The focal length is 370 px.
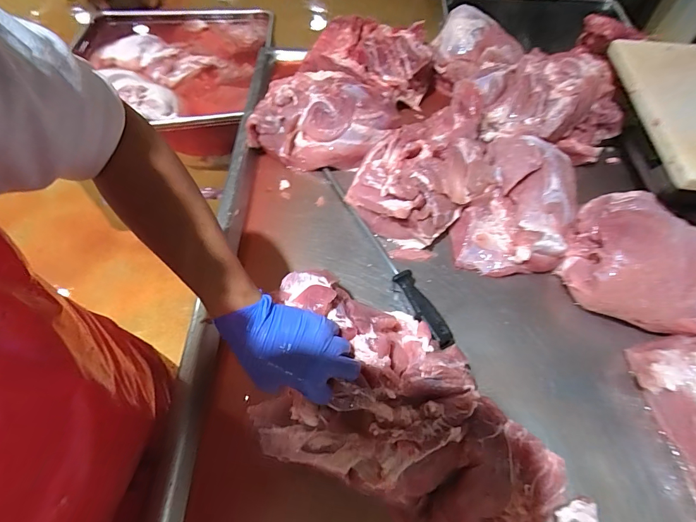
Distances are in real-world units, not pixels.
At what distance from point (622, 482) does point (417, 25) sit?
2.699 ft

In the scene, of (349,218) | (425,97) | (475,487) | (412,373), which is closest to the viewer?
(475,487)

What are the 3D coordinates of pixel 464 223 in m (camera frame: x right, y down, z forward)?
(0.187, -0.060, 0.592)

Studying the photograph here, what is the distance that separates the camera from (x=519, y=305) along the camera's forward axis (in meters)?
0.56

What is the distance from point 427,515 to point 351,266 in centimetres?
33.9

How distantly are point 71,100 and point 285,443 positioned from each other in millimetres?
371

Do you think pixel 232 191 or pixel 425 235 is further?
pixel 232 191

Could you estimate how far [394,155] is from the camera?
64.4cm

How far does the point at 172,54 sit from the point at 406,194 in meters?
1.09

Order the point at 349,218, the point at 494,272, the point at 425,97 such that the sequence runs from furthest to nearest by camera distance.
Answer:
the point at 425,97 > the point at 349,218 > the point at 494,272

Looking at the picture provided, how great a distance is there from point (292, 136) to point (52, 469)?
580 mm

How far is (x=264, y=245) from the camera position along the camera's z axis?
61.6 cm

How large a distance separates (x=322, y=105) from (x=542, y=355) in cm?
54.7

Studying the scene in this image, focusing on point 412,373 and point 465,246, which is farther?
point 465,246

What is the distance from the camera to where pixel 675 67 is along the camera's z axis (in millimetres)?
653

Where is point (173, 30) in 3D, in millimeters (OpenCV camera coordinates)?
(-642, -847, 1359)

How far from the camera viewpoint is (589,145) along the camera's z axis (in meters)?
0.71

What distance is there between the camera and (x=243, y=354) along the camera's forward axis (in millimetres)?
374

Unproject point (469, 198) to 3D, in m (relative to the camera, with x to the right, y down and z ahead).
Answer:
(0.193, -0.099, 0.588)

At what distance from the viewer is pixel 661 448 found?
45.2cm

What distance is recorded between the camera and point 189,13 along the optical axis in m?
1.34

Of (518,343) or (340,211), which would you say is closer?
(518,343)

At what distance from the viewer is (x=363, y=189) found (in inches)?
23.76
